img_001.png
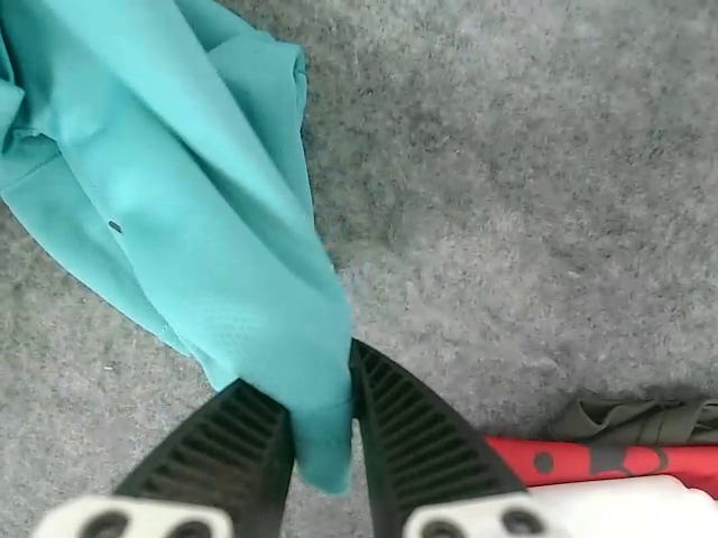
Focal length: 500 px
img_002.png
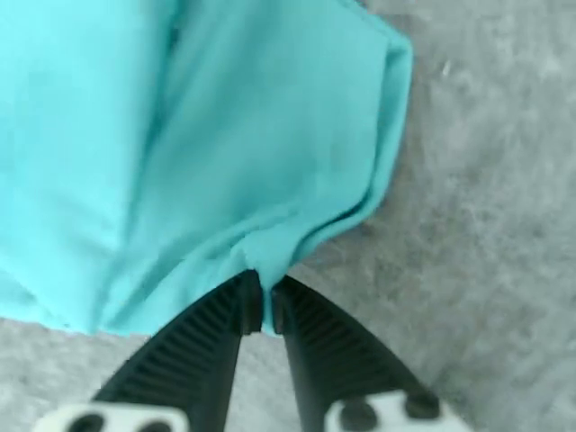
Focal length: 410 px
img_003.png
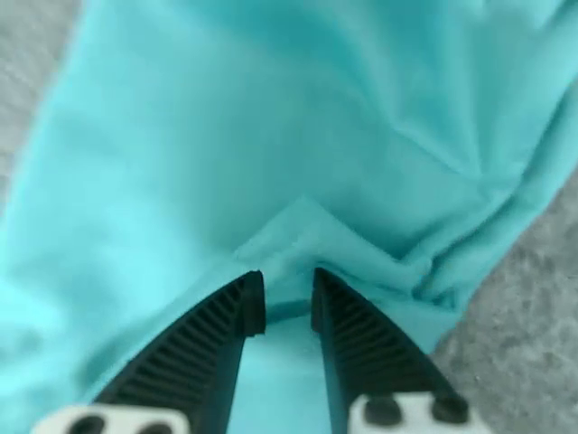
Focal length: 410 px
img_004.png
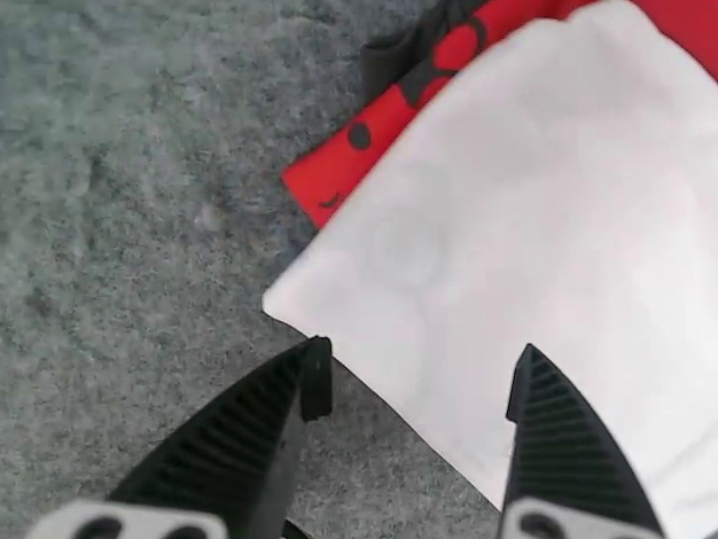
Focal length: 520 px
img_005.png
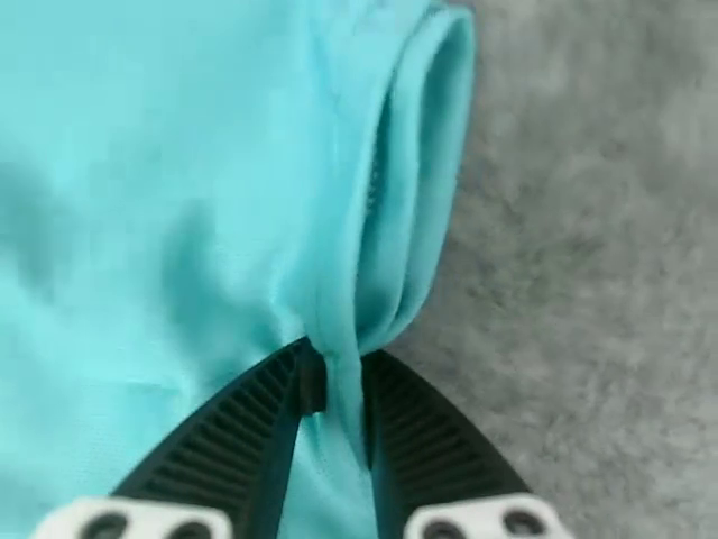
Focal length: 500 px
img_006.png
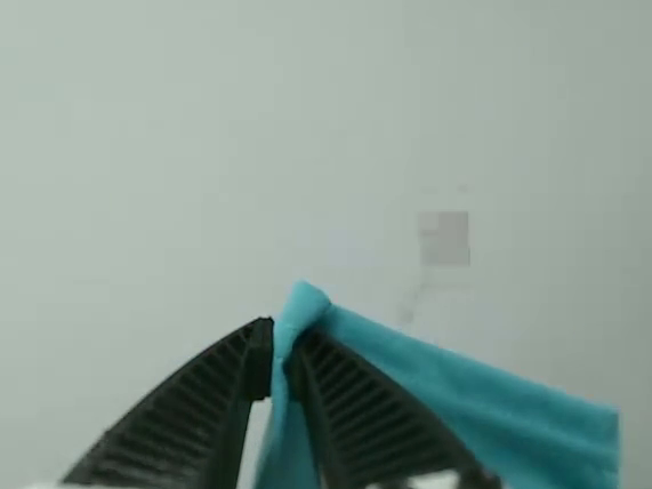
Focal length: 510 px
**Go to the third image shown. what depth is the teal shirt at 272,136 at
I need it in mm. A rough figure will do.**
129

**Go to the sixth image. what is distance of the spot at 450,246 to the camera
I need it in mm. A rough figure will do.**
405

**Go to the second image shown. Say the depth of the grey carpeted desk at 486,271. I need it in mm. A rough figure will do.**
139

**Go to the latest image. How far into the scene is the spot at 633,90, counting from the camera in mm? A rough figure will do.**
423

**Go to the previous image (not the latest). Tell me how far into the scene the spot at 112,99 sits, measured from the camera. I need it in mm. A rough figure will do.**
117

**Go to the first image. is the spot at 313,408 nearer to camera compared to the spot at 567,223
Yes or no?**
yes

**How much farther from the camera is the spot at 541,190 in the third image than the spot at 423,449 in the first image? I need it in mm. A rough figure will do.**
26

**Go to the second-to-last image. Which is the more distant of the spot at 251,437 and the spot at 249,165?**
spot at 249,165

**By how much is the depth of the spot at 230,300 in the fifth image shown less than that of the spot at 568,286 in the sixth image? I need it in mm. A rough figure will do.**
275

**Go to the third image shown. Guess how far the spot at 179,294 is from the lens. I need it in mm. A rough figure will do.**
136

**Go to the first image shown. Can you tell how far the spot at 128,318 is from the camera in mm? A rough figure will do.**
228

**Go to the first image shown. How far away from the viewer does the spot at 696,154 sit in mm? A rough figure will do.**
216

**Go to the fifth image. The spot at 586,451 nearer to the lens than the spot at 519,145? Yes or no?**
no

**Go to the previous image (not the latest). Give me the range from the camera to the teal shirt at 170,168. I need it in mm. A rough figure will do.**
122

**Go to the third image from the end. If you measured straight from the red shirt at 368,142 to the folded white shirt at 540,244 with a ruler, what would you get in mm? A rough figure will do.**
66

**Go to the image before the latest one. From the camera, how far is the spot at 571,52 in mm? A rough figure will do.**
122

